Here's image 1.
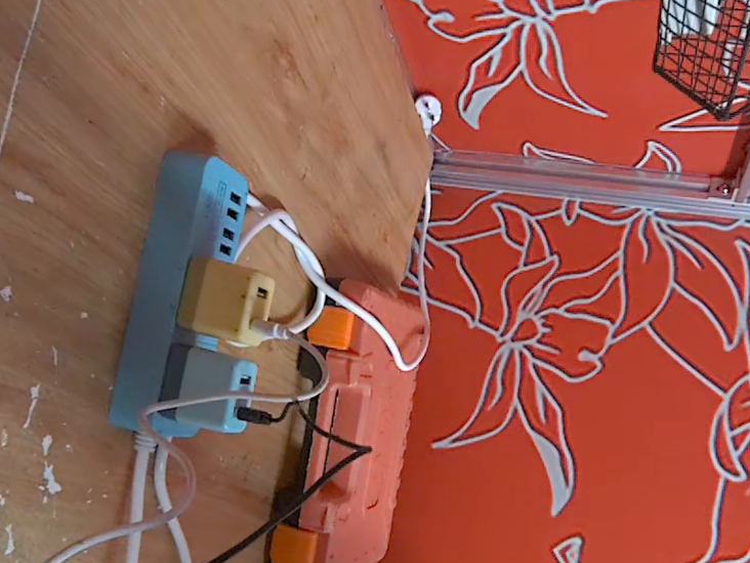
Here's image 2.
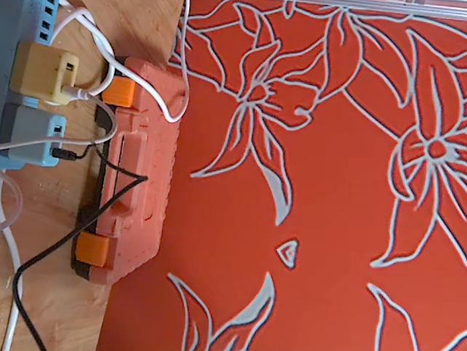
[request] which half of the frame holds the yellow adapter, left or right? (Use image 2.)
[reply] left
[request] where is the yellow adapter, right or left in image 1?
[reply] left
